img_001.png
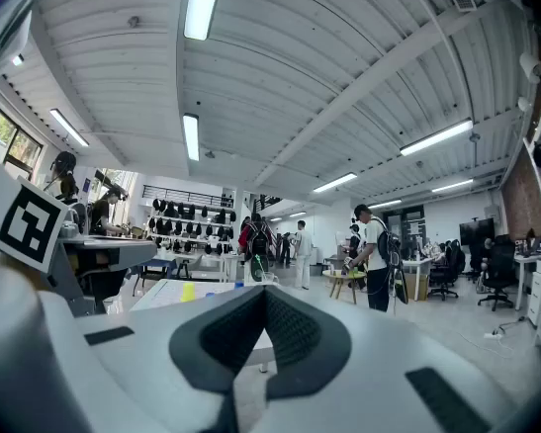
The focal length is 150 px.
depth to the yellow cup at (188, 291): 0.58 m
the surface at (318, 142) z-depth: 2.52 m
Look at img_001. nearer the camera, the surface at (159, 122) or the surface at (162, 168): the surface at (159, 122)
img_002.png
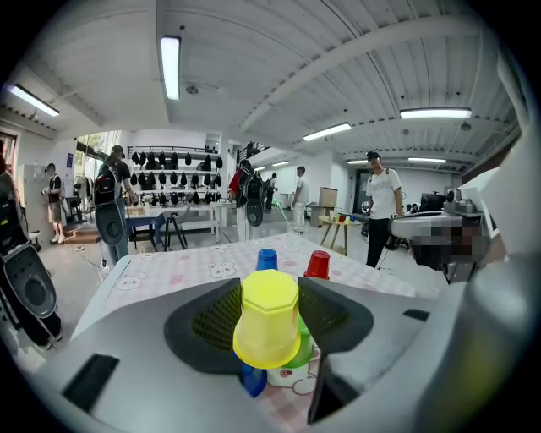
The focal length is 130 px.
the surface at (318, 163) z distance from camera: 4.77 m
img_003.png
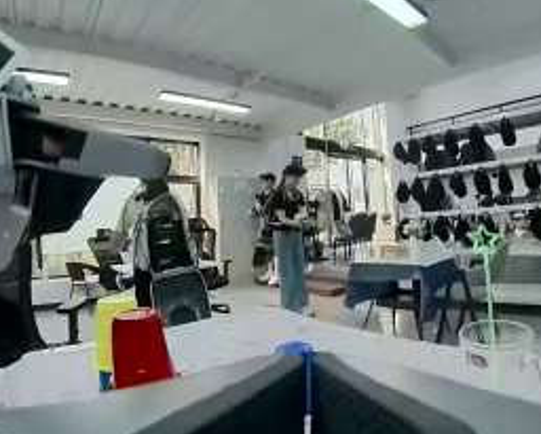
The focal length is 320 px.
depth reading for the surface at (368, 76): 3.87 m
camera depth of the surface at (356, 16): 2.56 m
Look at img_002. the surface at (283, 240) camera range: 0.62 m
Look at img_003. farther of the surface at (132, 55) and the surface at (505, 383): the surface at (132, 55)
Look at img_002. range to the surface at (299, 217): 3.07 m
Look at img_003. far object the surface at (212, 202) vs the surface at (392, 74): the surface at (212, 202)
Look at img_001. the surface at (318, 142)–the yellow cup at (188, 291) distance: 2.86 m
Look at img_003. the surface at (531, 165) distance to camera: 2.14 m
